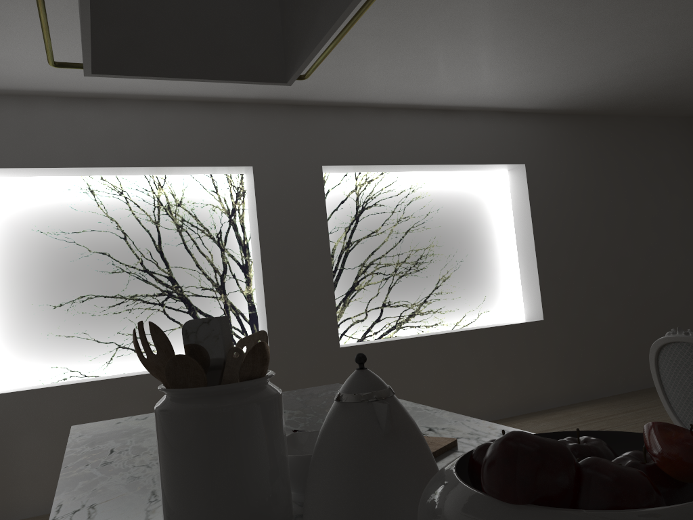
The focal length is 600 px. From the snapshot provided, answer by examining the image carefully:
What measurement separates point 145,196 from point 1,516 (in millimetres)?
2066

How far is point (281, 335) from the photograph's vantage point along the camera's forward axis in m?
3.94

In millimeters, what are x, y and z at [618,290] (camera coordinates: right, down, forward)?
(2316, 262, 5102)

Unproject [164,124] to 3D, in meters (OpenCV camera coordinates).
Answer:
(-1.14, -0.85, 3.78)

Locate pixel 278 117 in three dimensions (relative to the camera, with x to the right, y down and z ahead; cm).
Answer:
(-46, -97, 407)

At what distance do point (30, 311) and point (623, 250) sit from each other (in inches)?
181

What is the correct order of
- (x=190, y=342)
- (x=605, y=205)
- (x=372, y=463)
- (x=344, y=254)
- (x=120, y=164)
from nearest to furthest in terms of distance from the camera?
(x=372, y=463) → (x=190, y=342) → (x=120, y=164) → (x=344, y=254) → (x=605, y=205)

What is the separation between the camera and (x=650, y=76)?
4.28 meters

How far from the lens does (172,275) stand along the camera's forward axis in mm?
4107

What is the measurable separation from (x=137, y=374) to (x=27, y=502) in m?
0.87

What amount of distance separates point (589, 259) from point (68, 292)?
399 centimetres

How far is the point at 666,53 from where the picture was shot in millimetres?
3850

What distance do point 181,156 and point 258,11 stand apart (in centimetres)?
270

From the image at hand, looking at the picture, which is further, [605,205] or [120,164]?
[605,205]

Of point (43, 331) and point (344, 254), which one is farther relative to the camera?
point (344, 254)

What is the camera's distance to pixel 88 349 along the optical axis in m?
3.86

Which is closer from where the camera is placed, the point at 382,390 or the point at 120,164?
the point at 382,390

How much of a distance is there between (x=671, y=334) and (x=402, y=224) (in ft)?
10.0

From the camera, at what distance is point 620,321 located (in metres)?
5.08

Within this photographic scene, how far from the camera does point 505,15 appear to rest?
10.1ft

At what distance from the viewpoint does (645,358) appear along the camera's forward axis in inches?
203

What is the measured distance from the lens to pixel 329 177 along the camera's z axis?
15.2ft

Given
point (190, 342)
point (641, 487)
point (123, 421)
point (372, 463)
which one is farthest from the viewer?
point (123, 421)
